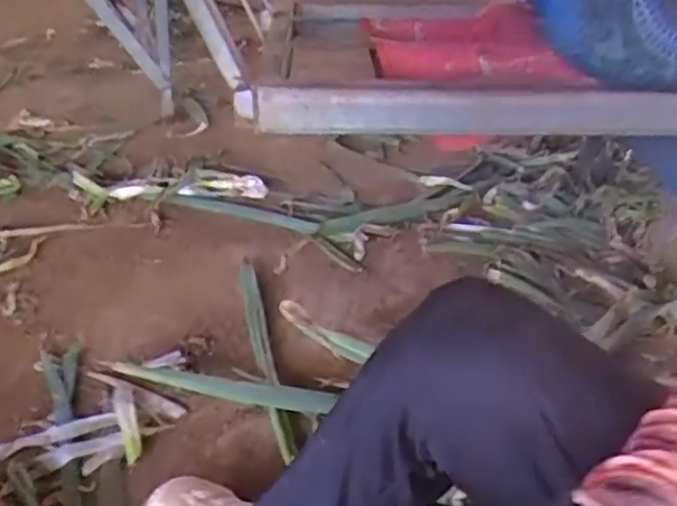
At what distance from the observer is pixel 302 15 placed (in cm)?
180.7

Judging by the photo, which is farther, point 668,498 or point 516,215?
point 516,215

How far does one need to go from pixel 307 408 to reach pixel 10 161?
3.976 ft

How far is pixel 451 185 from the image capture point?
166.6 centimetres

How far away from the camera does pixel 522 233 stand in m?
1.424

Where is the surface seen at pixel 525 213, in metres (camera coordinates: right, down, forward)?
(0.415, -0.088, 1.496)

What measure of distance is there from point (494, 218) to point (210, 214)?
2.100ft

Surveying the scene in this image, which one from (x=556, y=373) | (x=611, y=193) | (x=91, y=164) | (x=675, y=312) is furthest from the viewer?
(x=91, y=164)

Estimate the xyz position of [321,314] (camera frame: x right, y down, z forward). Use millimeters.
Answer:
(-33, 116, 1283)

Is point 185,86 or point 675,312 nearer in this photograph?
point 675,312

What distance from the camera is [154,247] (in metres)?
1.386

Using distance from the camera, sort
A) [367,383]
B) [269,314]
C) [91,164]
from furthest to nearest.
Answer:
[91,164], [269,314], [367,383]

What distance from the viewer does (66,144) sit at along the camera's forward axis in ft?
6.088

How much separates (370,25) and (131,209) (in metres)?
0.691

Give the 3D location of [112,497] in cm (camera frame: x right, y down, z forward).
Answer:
(-28.1, 30.5, 83.8)

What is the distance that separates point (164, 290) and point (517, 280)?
0.671 meters

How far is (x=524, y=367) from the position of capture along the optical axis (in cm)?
42.6

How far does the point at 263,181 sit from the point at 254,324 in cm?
54.5

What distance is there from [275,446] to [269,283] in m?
0.420

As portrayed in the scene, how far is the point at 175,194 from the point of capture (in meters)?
1.554

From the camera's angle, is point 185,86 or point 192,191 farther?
point 185,86

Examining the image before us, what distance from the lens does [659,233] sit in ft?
3.964

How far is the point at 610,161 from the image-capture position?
5.933 ft
